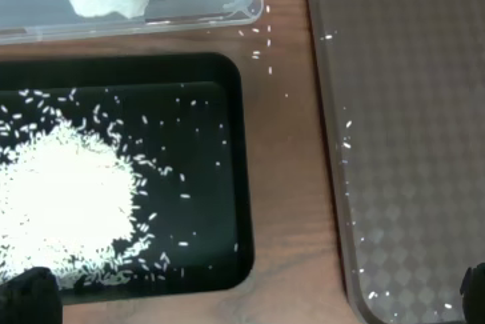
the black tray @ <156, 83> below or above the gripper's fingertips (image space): above
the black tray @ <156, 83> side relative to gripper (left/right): left
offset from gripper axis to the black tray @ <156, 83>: left: 3.5 inches; down: 2.1 inches
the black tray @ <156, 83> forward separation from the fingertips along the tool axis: 11.5 inches
